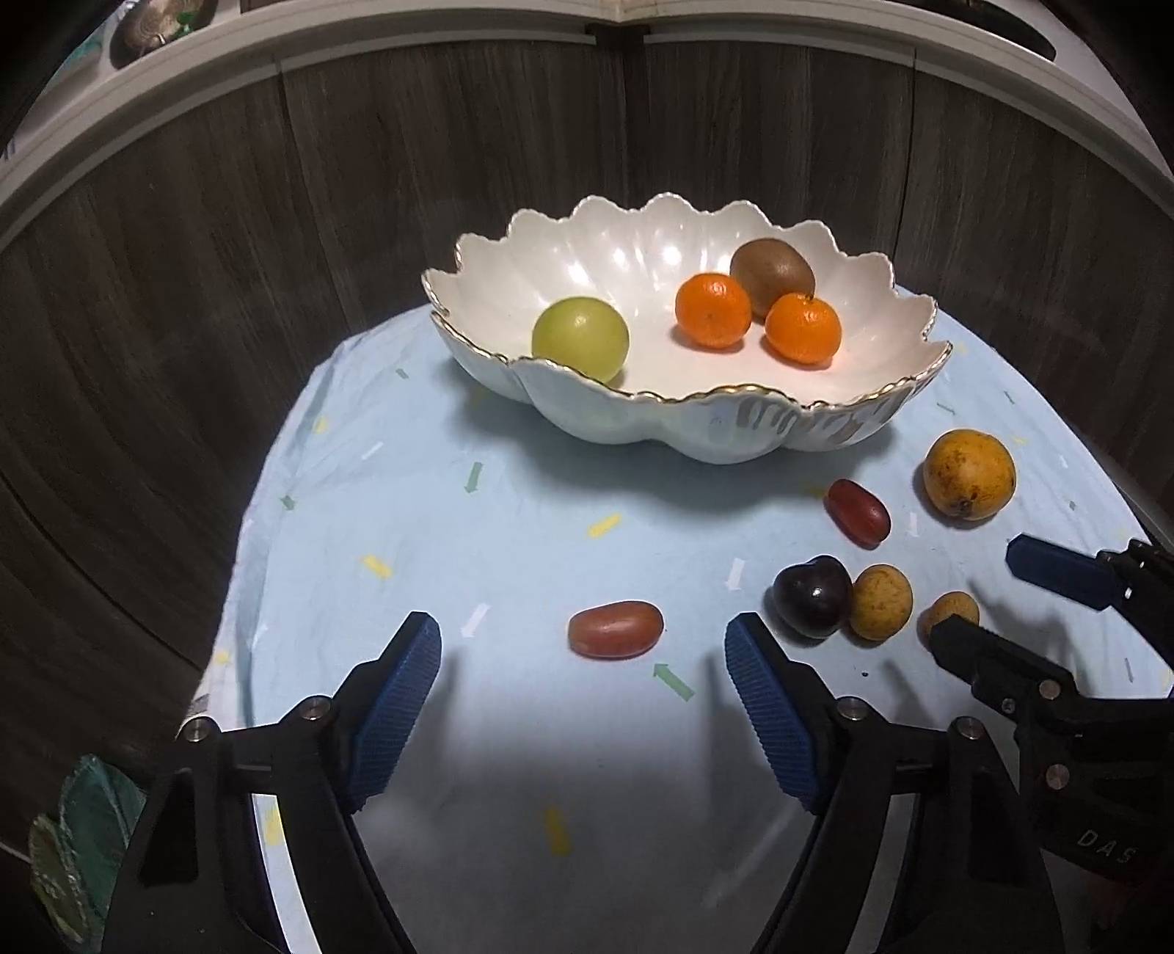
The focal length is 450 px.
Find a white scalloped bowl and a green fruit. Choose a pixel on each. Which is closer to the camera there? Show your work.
White scalloped bowl: pixel (715, 405), depth ≈ 12.7 cm
Green fruit: pixel (577, 332), depth ≈ 19.5 cm
Comparison: 12.7 < 19.5
Answer: white scalloped bowl
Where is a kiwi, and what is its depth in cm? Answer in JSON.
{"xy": [764, 266], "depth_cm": 24.5}
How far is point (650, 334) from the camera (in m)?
0.266
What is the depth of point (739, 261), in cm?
26.0
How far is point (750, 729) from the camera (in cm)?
12.1
